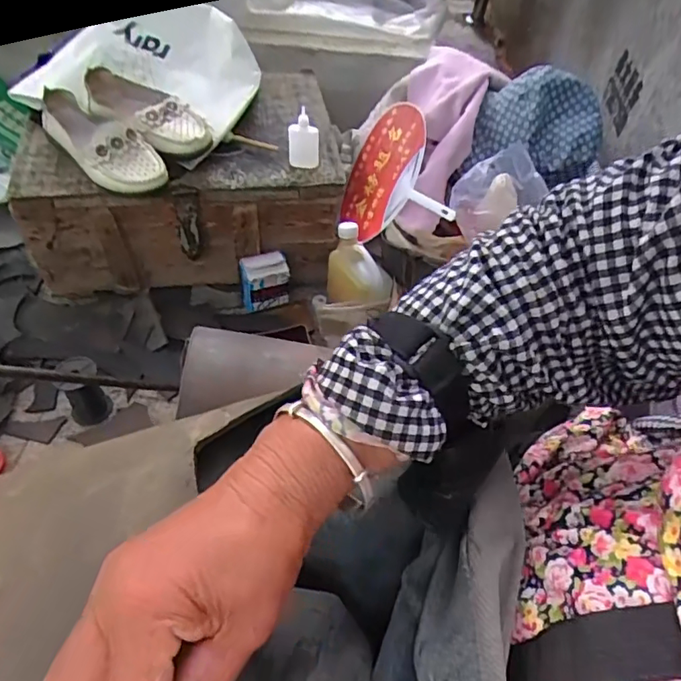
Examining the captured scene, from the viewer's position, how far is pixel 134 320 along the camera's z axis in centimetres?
83.7

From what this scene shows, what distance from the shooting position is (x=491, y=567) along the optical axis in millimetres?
260

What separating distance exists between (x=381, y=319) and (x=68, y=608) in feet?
0.66

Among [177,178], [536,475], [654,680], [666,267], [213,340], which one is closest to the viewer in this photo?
[654,680]

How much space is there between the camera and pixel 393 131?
745 mm

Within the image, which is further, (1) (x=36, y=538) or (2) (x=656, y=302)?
(1) (x=36, y=538)

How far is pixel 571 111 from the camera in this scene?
2.157 feet

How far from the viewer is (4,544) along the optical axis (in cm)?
27.1

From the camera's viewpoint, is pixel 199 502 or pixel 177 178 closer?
pixel 199 502

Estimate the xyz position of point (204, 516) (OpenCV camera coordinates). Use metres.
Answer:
(-0.056, 0.072, 0.220)

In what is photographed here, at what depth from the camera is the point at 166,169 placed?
2.444 feet

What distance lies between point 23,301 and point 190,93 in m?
0.43

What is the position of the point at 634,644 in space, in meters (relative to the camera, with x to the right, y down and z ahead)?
(0.111, 0.115, 0.202)

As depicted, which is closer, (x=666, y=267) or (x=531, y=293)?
(x=666, y=267)

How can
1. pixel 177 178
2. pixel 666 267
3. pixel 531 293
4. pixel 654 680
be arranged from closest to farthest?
pixel 654 680
pixel 666 267
pixel 531 293
pixel 177 178

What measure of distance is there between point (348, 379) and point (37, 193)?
689mm

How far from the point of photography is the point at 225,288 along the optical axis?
908 mm

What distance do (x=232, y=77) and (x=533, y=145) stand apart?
490 millimetres

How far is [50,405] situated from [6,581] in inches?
22.63

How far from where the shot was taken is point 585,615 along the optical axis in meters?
0.22

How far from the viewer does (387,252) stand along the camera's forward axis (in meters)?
0.78

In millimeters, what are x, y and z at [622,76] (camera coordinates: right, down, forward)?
(384, -360, 729)
